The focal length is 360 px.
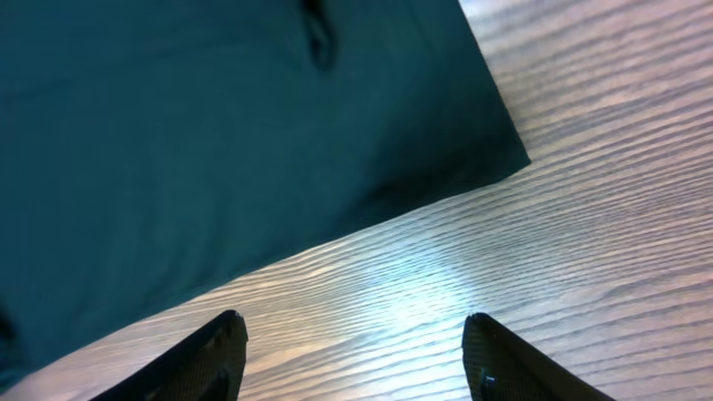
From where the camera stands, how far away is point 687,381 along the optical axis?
0.664 feet

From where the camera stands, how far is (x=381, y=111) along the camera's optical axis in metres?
0.182

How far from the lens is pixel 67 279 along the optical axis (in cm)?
26.9

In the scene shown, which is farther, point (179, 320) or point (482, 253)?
point (179, 320)

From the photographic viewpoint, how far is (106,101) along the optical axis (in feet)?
0.692

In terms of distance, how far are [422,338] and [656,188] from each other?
0.487ft

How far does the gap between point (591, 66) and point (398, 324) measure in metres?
0.173

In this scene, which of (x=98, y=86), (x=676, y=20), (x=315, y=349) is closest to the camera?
(x=676, y=20)

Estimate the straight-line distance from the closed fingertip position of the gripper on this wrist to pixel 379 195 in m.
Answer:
0.112

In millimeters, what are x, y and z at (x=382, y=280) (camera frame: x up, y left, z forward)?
(-49, -18, 218)

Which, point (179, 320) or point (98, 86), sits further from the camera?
point (179, 320)

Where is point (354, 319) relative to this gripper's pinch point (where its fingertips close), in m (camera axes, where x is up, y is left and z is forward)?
(-0.042, -0.001, 0.137)

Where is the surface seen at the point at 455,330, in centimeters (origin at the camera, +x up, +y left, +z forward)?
(-8.0, -6.2, 22.1)

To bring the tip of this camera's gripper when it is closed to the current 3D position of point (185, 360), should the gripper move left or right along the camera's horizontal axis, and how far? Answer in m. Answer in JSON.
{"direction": "left", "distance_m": 0.030}

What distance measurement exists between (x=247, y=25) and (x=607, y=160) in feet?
0.616

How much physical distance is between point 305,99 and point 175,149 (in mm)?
87

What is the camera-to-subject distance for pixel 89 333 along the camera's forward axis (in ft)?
0.942

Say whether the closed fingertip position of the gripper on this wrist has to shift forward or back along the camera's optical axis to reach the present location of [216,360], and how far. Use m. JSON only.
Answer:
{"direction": "back", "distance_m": 0.019}

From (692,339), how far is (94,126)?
363 mm

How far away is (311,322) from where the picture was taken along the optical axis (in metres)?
0.240

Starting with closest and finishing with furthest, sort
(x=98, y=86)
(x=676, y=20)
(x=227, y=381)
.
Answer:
(x=227, y=381) → (x=676, y=20) → (x=98, y=86)

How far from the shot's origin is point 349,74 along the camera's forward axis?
180 mm

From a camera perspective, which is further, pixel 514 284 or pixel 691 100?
pixel 514 284

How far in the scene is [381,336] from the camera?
0.765ft

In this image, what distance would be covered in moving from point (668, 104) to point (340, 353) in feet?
0.742

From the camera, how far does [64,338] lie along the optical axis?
0.294 meters

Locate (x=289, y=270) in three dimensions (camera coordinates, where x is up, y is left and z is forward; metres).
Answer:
(-0.045, 0.041, 0.229)
